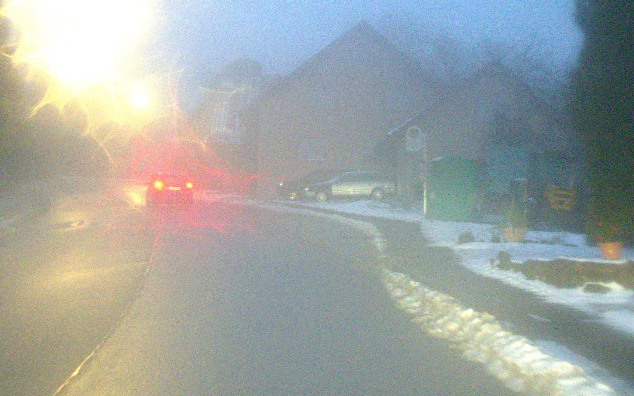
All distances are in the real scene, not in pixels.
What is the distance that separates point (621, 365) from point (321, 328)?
11.6 ft

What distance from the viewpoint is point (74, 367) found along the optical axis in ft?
30.1

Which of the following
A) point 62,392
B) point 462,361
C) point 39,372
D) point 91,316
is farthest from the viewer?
point 91,316

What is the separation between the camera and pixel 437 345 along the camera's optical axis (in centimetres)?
1084

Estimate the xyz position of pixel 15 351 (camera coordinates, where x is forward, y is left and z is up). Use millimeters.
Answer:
(10062, 2665, -1394)

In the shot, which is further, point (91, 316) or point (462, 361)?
point (91, 316)

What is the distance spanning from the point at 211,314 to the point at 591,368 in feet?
17.3

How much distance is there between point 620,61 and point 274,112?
3841cm

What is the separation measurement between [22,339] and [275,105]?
4923 centimetres

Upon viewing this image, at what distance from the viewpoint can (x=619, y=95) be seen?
22.0 m

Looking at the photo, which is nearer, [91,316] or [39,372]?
[39,372]

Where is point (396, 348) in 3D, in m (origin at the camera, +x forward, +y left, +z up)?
(10.31, -0.74, -1.40)

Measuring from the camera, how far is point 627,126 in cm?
2206

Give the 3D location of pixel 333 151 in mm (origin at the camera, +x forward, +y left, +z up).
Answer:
(59416, -943, 2205)

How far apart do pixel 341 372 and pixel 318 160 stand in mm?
50463

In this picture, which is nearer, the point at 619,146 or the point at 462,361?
the point at 462,361

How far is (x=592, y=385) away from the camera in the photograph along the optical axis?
7.65 m

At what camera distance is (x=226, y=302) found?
1399 cm

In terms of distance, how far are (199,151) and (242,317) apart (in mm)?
59208

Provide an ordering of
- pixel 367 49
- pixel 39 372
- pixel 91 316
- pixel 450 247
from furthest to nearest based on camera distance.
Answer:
1. pixel 367 49
2. pixel 450 247
3. pixel 91 316
4. pixel 39 372

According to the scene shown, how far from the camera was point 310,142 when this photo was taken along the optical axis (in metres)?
59.4

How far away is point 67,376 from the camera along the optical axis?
866cm

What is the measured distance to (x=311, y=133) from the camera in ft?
195
